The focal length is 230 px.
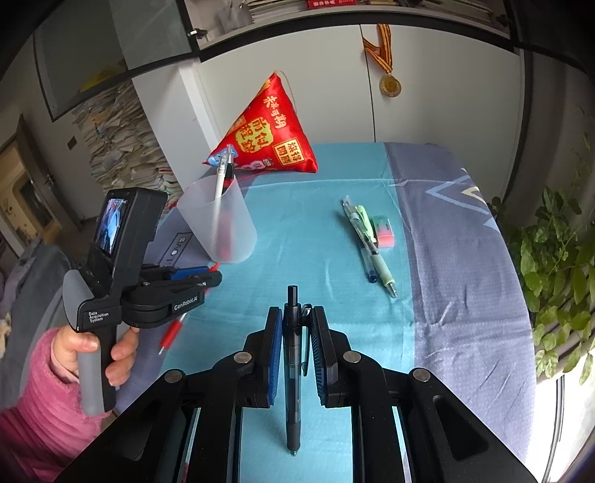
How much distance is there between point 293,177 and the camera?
39.6cm

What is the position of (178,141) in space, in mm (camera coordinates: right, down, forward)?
(-428, -414, 690)

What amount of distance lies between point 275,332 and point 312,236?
0.659 ft

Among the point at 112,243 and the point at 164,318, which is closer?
the point at 112,243

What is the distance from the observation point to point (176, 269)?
23.6 cm

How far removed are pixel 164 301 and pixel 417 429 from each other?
16.6 cm

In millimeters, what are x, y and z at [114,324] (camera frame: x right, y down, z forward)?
(-128, 50, 119)

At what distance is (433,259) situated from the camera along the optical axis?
22.5 centimetres

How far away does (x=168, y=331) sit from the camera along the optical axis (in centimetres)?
22.4

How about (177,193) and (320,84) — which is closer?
(320,84)

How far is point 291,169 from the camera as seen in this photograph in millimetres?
404

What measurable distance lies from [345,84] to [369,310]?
61.6 centimetres

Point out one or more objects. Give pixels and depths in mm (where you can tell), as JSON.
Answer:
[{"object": "gold medal", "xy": [390, 85], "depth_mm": 460}, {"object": "leafy houseplant", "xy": [550, 267]}, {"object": "red festive pouch", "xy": [267, 138], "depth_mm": 356}, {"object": "bench stand white cabinet doors", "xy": [428, 93], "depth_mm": 448}]

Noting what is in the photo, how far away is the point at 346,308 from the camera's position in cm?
21.2

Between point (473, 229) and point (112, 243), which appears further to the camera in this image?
point (473, 229)

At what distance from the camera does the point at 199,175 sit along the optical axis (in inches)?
31.54

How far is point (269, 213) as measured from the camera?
1.115 feet

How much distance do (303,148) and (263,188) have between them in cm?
10.0
